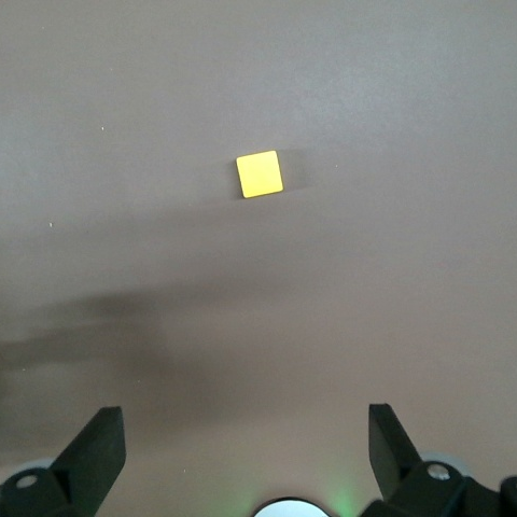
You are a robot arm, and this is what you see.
Query: you're the gripper. is the yellow block seen at (x=257, y=169) less than 60 cm from your fingertips?
Result: yes
